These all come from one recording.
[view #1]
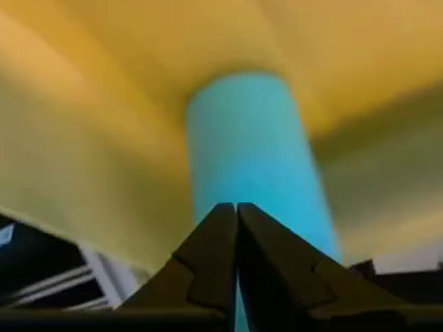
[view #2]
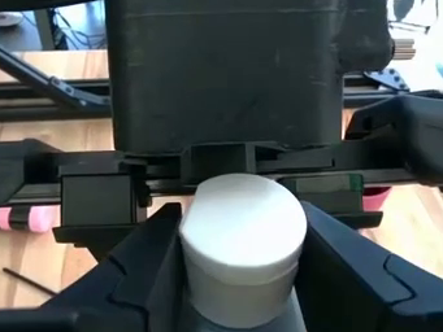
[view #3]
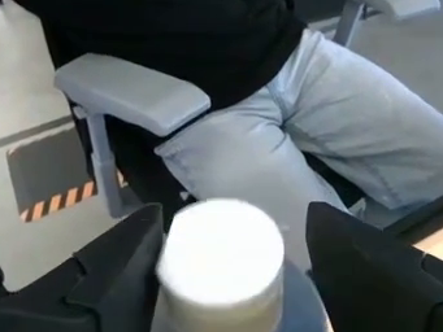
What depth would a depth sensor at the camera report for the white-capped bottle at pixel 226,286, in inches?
3.1 inches
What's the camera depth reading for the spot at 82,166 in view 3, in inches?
64.9 inches
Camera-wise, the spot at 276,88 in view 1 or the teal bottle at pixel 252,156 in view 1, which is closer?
the teal bottle at pixel 252,156 in view 1
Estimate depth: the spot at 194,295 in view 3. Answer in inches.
3.1 inches
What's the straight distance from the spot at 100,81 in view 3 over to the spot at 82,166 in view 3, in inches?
43.1 inches
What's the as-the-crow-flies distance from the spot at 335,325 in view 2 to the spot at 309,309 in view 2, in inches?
0.5 inches
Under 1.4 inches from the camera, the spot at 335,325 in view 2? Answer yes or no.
no
